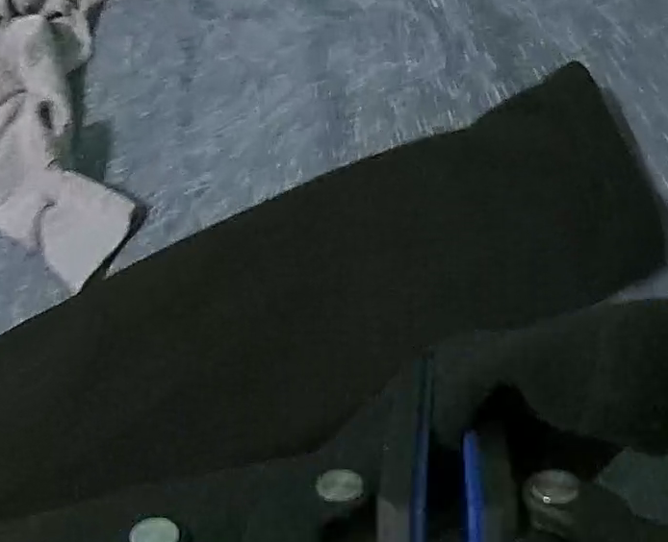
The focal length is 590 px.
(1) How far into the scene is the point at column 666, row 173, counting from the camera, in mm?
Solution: 231 mm
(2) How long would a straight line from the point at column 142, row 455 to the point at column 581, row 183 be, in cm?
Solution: 24.1 cm
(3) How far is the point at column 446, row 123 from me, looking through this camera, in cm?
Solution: 30.2 cm
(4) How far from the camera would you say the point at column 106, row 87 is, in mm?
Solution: 480 mm
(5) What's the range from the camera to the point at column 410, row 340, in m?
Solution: 0.241 m
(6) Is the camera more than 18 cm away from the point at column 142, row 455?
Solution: yes
